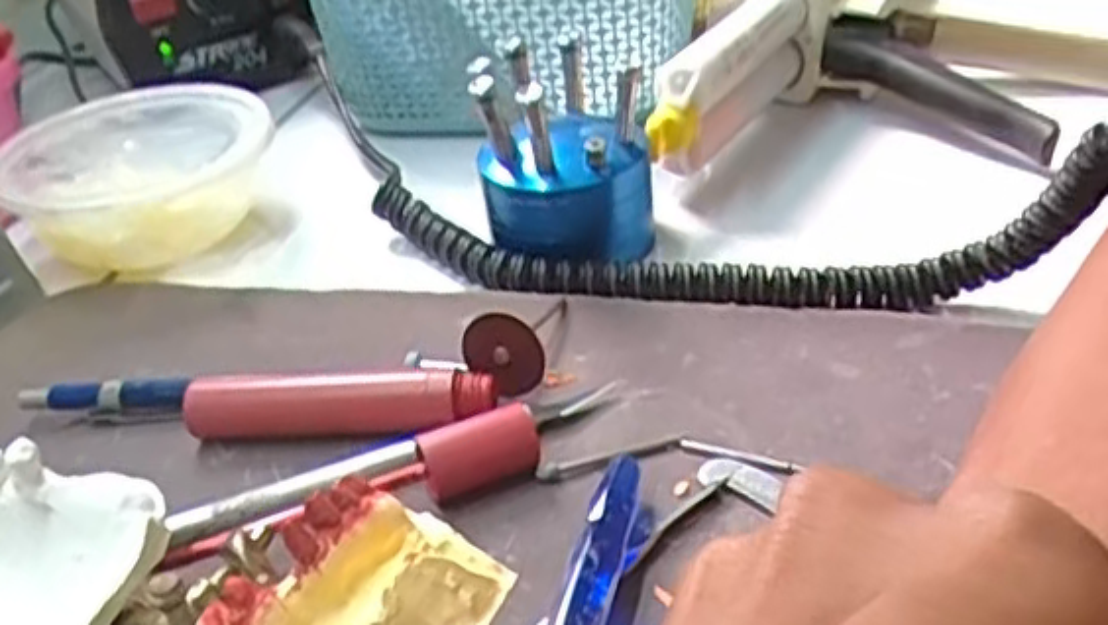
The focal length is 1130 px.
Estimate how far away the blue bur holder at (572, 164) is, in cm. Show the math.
Edges: (568, 36), (568, 261)
True size across the view: about 7.6 cm
Size in pixels = 261 - 36 = 225 px
Distance = focal length * true size / size in pixels = 1130 * 7.6 / 225 = 38.2 cm
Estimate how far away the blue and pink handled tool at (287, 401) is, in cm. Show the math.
Edges: (21, 407), (499, 395)
True size across the view: about 13.7 cm
Size in pixels = sqrt((499 - 21)^2 + (407 - 395)^2) = 478 px
Distance = focal length * true size / size in pixels = 1130 * 13.7 / 478 = 32.4 cm
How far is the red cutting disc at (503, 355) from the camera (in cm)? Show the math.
Edges: (503, 312), (503, 397)
True size across the view: about 2.5 cm
Size in pixels = 397 - 312 = 85 px
Distance = focal length * true size / size in pixels = 1130 * 2.5 / 85 = 33.2 cm
